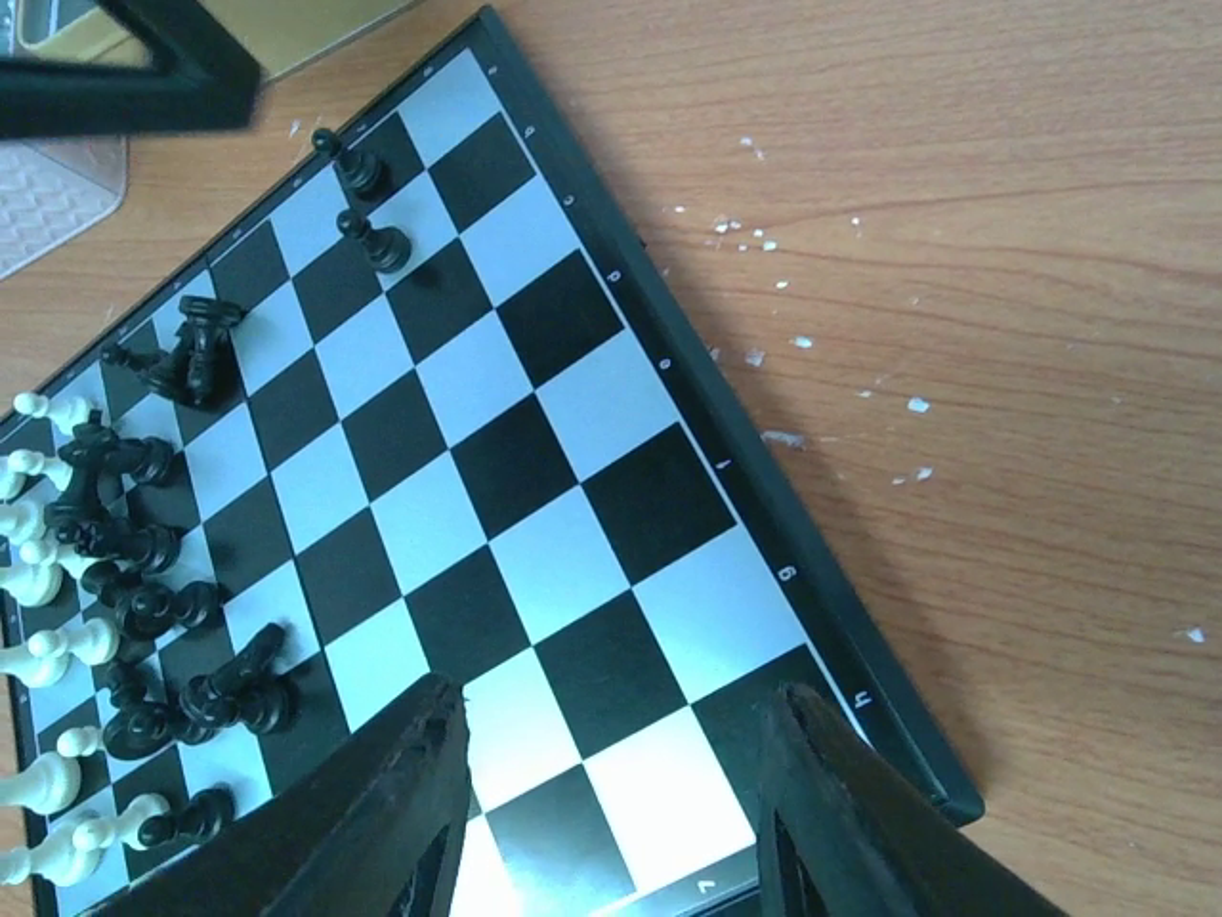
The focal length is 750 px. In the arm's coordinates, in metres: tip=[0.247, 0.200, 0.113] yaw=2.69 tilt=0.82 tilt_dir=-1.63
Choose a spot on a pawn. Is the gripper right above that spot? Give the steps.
Pawn: pixel (44, 788)
Where the gripper would land: (767, 684)
Error right in the image ≈ -0.235 m
Error up in the image ≈ -0.036 m
Image right, in the arm's axes = (cos(yaw), sin(yaw)) = (cos(2.69), sin(2.69)) = (-0.900, 0.436)
Image up, in the arm's axes = (-sin(yaw), cos(yaw)) = (-0.436, -0.900)
Move = error right × image right + error up × image up = -0.235 × (-0.900, 0.436) + (-0.036) × (-0.436, -0.900) = (0.227, -0.070) m
Target = tip + move = (0.247, 0.200) + (0.227, -0.070) = (0.474, 0.130) m
Length of the move = √(0.227² + (-0.070)²) = 0.238 m
Lined up (within 0.02 m)? 0.238 ≥ 0.02, so no
